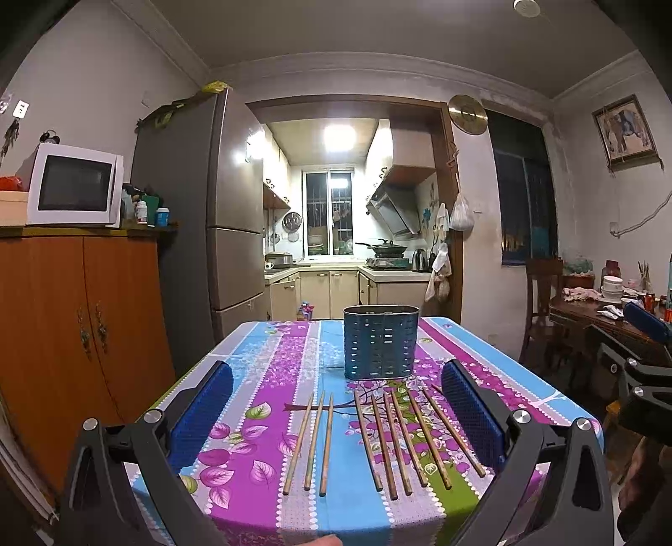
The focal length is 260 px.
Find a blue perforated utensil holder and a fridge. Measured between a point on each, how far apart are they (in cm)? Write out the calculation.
Blue perforated utensil holder: at (379, 334), depth ≈ 48.3 cm
Fridge: at (197, 161), depth ≈ 93.7 cm
Gap in the image plane ≈ 94.8 cm
Depth gap = 93.7 − 48.3 = 45.4 cm
Total distance = √(gap in the image plane² + depth gap²) = √(94.8² + 45.4²) = 105.1 cm
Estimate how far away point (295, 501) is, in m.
0.209
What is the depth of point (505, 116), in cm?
156.4
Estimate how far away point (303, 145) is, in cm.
289.1
